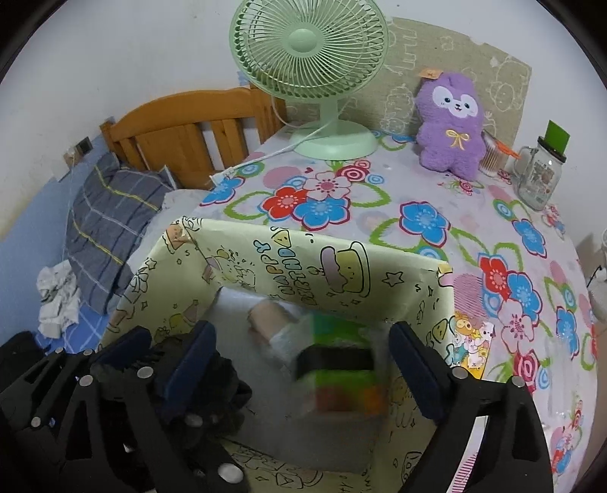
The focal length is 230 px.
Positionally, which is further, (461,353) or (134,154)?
(134,154)

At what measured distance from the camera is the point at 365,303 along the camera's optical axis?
0.167m

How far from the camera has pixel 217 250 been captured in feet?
0.574

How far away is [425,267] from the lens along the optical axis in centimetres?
12.7

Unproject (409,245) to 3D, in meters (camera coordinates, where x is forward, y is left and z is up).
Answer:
(0.259, -0.128, 0.017)

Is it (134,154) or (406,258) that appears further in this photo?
(134,154)

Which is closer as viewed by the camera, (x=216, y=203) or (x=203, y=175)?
(x=216, y=203)

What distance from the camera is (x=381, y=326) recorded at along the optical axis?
0.605ft

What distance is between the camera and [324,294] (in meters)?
0.173

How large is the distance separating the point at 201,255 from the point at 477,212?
0.384 metres

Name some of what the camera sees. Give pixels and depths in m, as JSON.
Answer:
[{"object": "blurred green packet", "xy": [342, 365], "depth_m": 0.134}]

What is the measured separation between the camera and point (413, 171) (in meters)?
0.357

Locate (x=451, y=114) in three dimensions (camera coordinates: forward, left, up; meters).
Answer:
(0.286, -0.262, 0.255)

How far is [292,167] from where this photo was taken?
1.246ft

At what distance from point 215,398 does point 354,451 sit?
124mm

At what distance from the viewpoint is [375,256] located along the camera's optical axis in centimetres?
13.4

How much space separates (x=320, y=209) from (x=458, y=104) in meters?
0.332

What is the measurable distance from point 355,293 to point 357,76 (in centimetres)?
29.5
